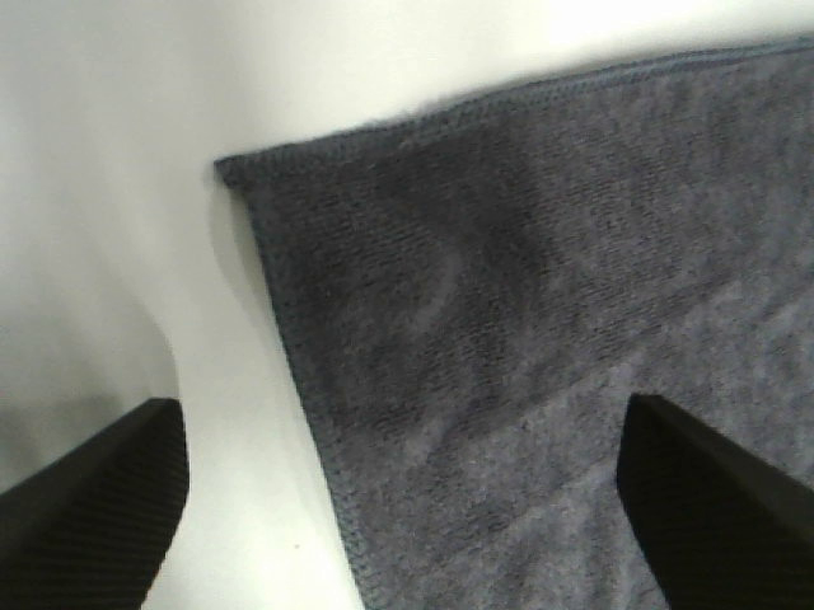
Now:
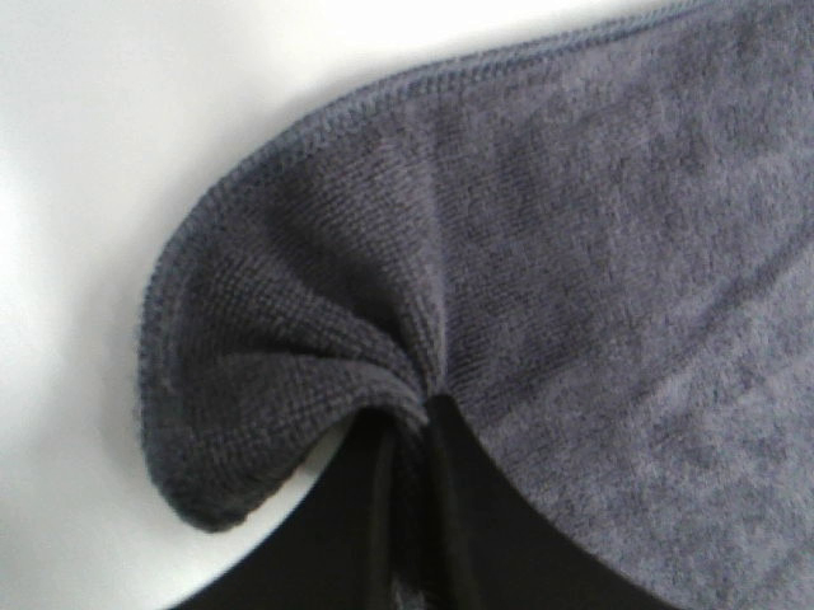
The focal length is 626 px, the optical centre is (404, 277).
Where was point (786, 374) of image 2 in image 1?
out of view
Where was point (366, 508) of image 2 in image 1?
on the gripper
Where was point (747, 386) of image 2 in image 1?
out of view
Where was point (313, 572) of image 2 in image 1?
on the gripper
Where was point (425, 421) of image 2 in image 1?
on the gripper
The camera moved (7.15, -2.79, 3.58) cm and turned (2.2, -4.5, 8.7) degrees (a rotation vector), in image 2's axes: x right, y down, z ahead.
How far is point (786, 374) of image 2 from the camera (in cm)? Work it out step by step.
In image 1: out of view, so can't triangulate
Depth ≈ 17.9 cm
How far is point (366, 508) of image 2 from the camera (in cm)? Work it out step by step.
In image 1: it moves with the camera, so can't triangulate
Depth ≈ 7.9 cm
